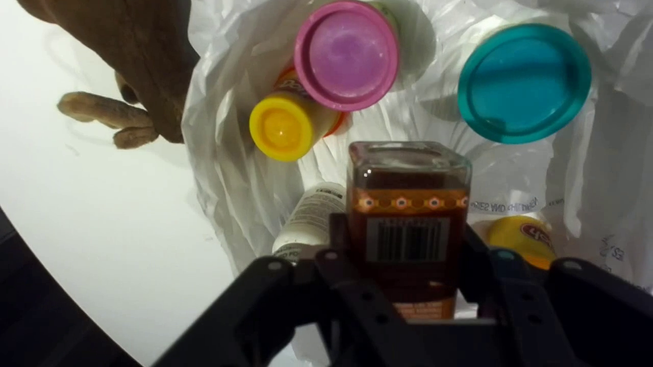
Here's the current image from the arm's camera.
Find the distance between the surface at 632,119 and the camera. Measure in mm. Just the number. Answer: 194
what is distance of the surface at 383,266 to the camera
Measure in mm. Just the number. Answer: 141
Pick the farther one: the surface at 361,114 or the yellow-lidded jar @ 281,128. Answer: surface at 361,114
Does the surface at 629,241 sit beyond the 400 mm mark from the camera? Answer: No.
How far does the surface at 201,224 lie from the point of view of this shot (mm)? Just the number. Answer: 355
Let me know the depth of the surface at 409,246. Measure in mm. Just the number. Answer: 139
